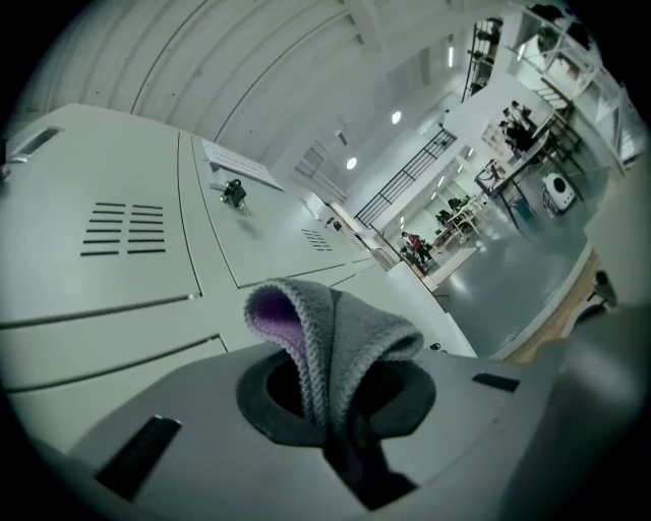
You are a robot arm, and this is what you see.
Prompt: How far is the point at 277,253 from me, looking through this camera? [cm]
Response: Around 18.5 centimetres.

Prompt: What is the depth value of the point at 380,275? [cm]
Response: It's about 51.7 centimetres away.

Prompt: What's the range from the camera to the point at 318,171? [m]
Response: 4.568 metres from the camera.

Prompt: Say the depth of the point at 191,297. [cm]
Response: I'd estimate 8.0 centimetres.

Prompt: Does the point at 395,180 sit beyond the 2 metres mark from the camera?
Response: Yes.

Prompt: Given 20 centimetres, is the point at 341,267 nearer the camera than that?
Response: No.

